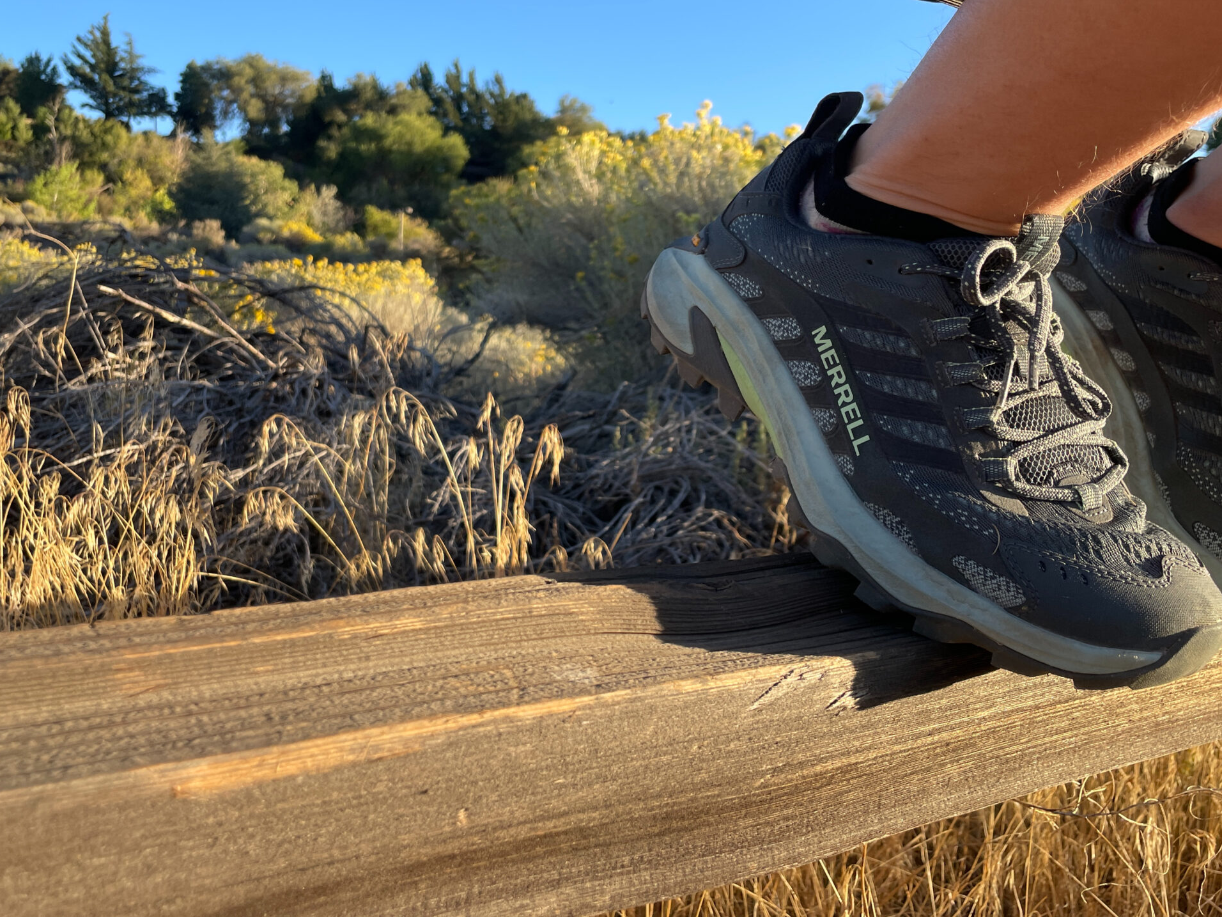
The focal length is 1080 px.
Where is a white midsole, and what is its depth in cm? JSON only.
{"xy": [831, 485], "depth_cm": 44.1}
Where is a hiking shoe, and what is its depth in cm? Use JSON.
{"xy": [933, 428], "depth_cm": 42.4}
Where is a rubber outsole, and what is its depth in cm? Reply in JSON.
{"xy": [870, 590], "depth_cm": 42.7}
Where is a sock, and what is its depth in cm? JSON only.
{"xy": [866, 207], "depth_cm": 44.2}
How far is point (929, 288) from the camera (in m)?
0.421
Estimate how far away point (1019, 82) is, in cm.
34.6
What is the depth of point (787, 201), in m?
0.495
